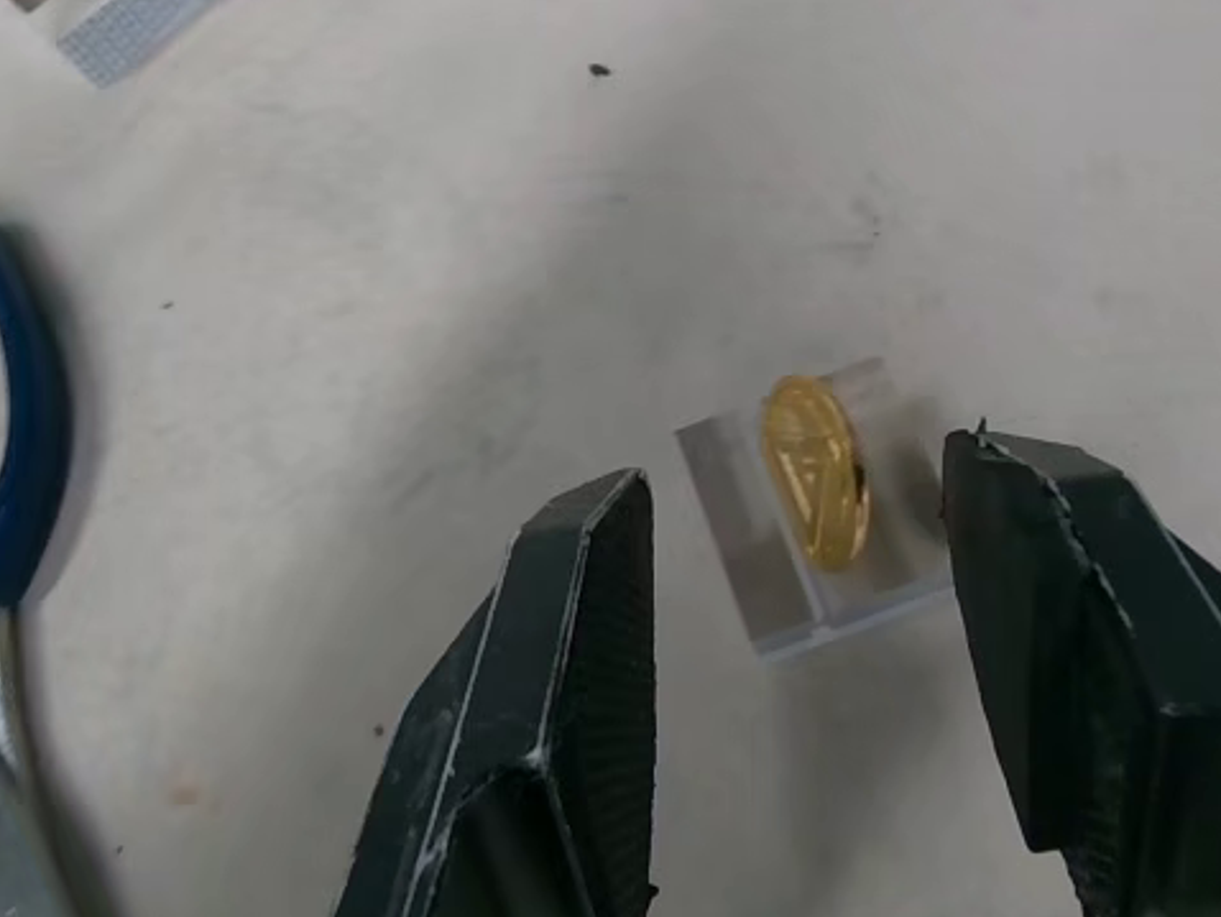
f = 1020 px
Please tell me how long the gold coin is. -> 2.5 centimeters
